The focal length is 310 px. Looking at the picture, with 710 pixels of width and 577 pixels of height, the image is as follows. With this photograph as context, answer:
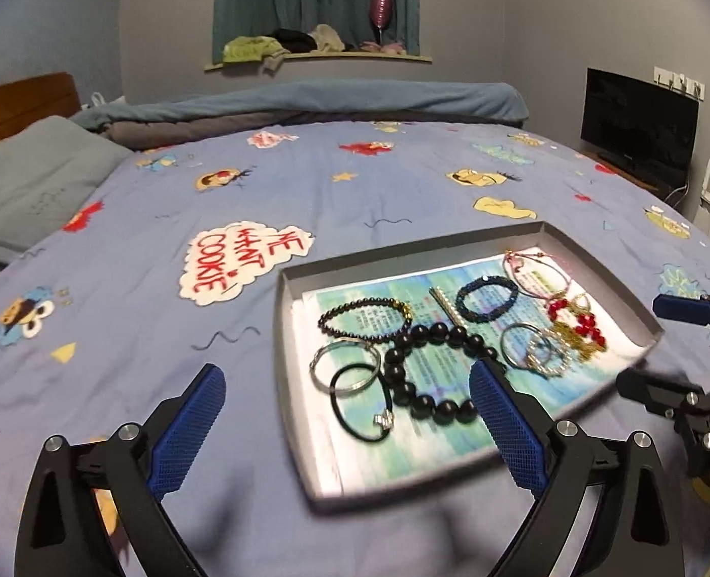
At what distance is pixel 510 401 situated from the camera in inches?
3.27

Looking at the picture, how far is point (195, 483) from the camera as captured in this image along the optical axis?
13.9 cm

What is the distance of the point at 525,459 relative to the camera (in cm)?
6.6

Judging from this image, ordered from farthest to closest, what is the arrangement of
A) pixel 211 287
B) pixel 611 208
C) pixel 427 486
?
pixel 611 208 > pixel 211 287 > pixel 427 486

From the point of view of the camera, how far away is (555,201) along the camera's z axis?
0.442 metres

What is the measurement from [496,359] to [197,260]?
31.1cm

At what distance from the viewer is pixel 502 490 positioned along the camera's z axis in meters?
0.134

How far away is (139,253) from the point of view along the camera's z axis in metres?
0.330

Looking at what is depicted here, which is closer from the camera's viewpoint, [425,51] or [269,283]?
[269,283]

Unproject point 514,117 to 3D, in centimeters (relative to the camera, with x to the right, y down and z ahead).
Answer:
(65.9, -69.0, 101.1)

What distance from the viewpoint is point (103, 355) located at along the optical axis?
0.205m

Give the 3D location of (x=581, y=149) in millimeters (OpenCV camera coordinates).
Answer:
(1341, -804, 1335)

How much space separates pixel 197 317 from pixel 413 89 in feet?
3.675

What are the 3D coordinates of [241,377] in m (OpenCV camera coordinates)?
(-0.080, 0.064, 0.205)

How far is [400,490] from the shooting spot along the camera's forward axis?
14.2 cm

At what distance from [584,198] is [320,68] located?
1970 millimetres

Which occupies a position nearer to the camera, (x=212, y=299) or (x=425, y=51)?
(x=212, y=299)

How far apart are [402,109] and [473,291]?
95.6 centimetres

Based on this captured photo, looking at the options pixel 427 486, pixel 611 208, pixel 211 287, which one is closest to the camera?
pixel 427 486

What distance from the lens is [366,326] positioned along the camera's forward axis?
0.245 m

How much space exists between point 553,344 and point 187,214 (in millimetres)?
493

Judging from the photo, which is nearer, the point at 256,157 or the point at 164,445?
the point at 164,445

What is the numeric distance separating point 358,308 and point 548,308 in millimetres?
174
